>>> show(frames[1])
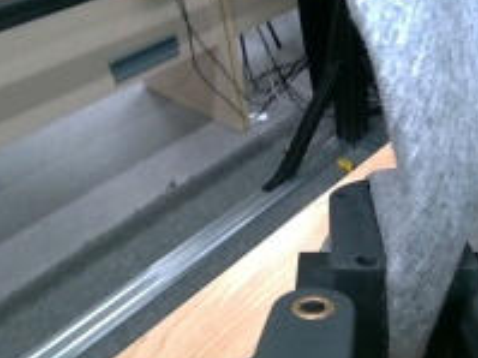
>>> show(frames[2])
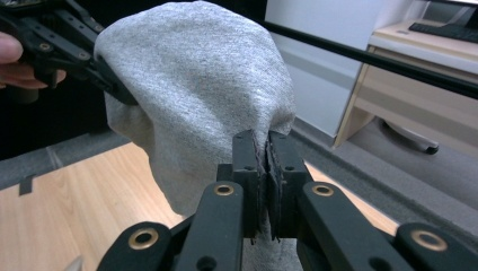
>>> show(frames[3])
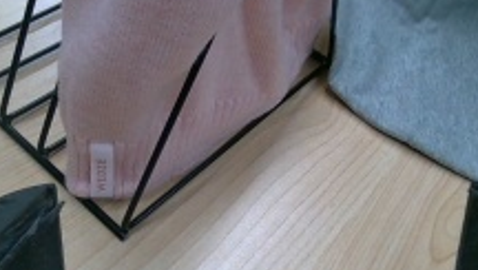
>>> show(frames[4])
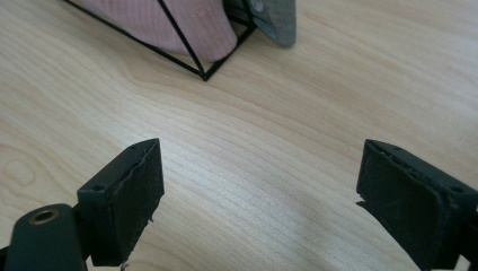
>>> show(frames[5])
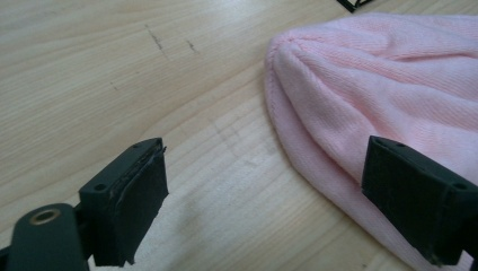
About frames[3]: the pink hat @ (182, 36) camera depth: 0.17 m
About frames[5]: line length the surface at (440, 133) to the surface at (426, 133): 0.01 m
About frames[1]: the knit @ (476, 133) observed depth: 0.08 m
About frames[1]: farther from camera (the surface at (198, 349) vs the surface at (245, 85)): the surface at (245, 85)
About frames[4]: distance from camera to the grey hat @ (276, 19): 0.17 m
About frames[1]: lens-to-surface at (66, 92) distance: 1.38 m
